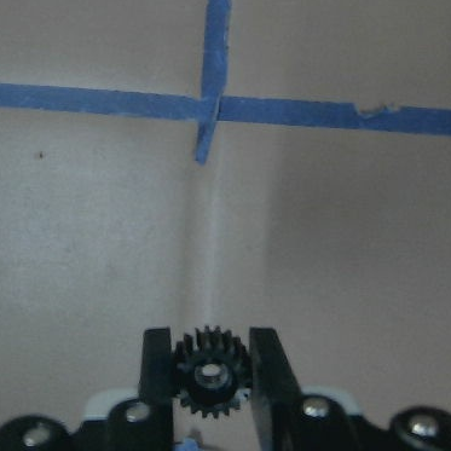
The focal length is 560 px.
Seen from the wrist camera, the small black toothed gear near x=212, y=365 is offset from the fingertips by 1 mm to the right.
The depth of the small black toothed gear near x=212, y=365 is 162 mm.
